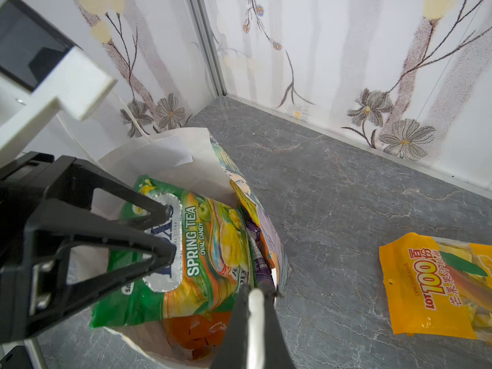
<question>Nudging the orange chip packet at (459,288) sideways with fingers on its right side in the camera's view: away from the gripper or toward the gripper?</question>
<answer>Toward the gripper.</answer>
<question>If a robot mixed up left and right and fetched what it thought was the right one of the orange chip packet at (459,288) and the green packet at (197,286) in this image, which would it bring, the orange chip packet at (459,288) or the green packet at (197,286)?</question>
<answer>The green packet.</answer>
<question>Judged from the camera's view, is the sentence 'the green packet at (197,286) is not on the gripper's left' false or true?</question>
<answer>False.</answer>
